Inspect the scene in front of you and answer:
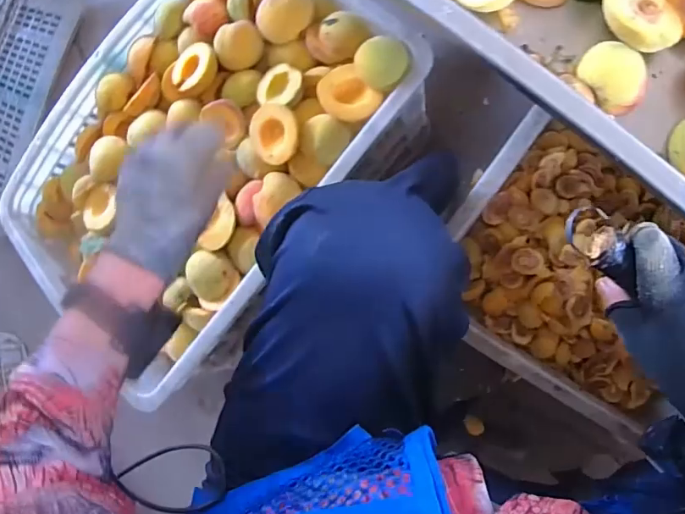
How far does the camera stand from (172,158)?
0.349 m

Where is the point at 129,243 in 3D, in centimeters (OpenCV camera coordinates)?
(-15.0, -0.3, 34.4)

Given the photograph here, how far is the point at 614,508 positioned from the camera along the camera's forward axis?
31.0 cm

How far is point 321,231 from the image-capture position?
327 mm

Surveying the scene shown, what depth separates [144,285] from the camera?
0.339 metres

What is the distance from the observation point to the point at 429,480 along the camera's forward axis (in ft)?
0.784

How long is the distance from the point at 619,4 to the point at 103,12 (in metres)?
0.936

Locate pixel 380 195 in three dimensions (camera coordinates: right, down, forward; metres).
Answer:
(0.025, -0.040, 0.336)

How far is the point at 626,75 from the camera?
324mm

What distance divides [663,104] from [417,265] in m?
0.257

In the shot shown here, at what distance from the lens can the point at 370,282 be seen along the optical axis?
1.033ft

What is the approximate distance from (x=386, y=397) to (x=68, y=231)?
54.5cm

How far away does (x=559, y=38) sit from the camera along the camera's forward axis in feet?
1.177

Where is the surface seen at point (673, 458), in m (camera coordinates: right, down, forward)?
(0.210, 0.151, 0.285)

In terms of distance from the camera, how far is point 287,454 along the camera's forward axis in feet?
1.172
